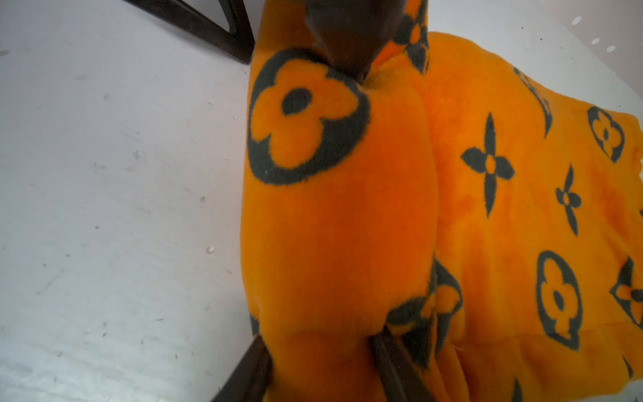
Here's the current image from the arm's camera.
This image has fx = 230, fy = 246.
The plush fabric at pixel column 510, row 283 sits 13.4 cm from the camera.
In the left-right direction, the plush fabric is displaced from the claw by 11.2 cm right.
